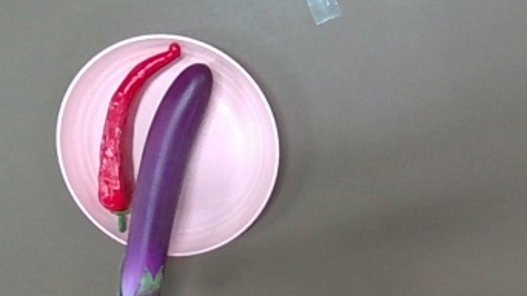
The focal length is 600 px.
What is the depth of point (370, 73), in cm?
52.9
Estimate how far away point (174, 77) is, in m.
0.527
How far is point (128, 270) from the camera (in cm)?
52.8
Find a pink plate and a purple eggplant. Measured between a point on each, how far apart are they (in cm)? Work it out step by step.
Pink plate: pixel (231, 176), depth ≈ 55.4 cm
Purple eggplant: pixel (182, 107), depth ≈ 50.4 cm
Difference in the image plane ≈ 6.6 cm
Depth difference = 55.4 − 50.4 = 5.0 cm
Straight-line distance = √(difference in the image plane² + depth difference²) = √(6.6² + 5.0²) = 8.3 cm
